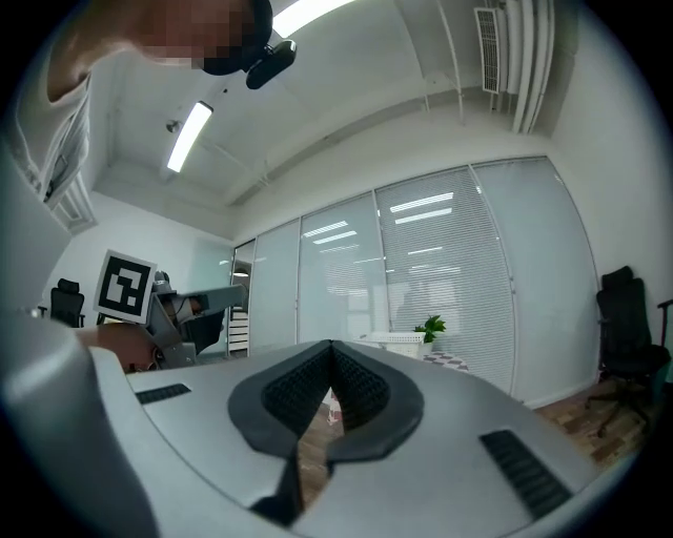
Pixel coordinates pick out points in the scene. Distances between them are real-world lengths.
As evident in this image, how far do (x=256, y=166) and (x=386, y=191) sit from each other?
7.972ft

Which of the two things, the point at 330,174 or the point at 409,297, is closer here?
the point at 409,297

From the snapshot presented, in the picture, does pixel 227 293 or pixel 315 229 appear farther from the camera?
pixel 315 229

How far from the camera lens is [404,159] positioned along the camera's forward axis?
1.606 metres

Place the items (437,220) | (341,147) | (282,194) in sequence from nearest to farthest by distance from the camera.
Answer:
(437,220), (341,147), (282,194)

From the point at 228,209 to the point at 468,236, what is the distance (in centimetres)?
453.7

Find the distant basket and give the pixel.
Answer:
(393,339)

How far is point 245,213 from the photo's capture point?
3.293 m

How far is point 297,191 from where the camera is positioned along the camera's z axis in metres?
2.454

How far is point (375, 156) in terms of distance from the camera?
5.989 feet

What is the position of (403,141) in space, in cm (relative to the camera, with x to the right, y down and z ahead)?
(87.0, -161.7, 165.8)

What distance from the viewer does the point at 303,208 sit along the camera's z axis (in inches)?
89.28

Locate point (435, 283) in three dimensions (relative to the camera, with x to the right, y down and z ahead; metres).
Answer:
(0.855, 0.149, 1.229)

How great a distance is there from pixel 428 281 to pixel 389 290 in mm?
359

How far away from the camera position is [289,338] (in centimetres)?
187.5

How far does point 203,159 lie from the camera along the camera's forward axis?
6.854ft

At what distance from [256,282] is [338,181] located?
2035 millimetres

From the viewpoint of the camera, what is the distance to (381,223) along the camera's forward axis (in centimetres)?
161.1
